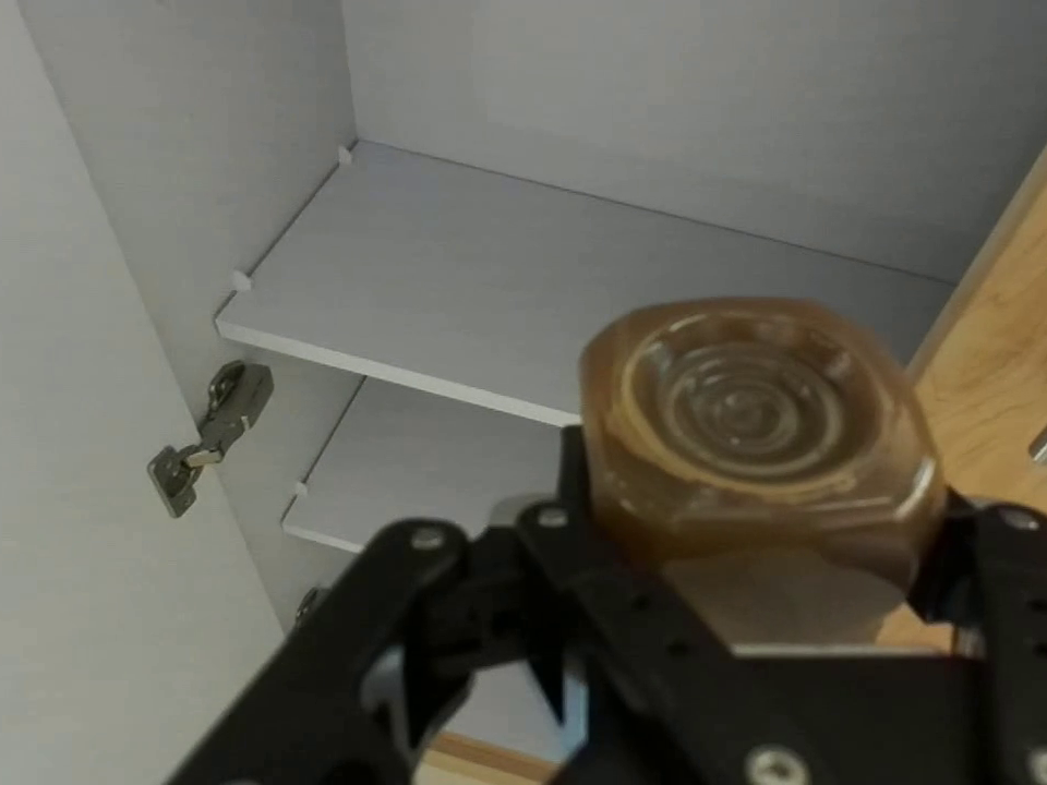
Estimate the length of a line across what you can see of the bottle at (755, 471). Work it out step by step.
Physical size ≈ 5.6 cm
Edge pixels: (590, 478), (939, 464)
Size in pixels = √((939 - 590)² + (478 - 464)²) = 349 px
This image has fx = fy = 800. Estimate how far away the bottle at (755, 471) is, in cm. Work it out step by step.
Distance = focal length × physical size / size in pixels = 800 × 5.6 / 349 = 12.8 cm
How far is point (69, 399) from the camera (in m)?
0.411
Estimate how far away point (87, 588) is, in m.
0.471
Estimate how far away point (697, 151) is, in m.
0.607
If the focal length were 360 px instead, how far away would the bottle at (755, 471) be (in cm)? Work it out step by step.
Distance = focal length × physical size / size in pixels = 360 × 5.6 / 349 = 5.8 cm
